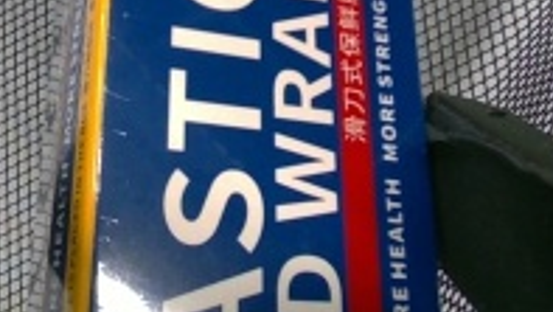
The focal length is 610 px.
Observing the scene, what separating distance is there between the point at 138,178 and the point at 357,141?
33 mm

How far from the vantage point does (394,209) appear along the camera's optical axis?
0.084 metres

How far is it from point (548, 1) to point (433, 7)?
0.108 feet

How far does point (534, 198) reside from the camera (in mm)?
77

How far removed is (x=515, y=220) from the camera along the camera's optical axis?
7.9 cm

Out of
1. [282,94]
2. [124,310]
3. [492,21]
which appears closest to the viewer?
[124,310]

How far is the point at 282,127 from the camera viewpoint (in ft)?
0.294

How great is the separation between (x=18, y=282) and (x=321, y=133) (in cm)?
13.2

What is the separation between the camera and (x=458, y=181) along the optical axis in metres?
0.084

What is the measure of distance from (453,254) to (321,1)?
4.1 centimetres

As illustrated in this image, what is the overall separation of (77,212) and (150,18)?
30 millimetres

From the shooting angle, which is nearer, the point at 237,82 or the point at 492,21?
the point at 237,82

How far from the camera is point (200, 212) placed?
0.267 feet

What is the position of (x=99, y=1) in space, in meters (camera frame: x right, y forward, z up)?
(-0.024, 0.079, 0.021)

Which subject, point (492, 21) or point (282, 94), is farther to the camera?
point (492, 21)

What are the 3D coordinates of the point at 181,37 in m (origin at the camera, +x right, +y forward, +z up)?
(-0.014, 0.085, 0.017)

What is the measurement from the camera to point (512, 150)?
79 millimetres

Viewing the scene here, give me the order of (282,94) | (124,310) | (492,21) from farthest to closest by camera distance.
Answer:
1. (492,21)
2. (282,94)
3. (124,310)

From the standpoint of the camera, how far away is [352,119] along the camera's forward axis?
0.095m

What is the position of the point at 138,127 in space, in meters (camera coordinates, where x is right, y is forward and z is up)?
(-0.018, 0.079, 0.004)

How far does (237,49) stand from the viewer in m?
0.089
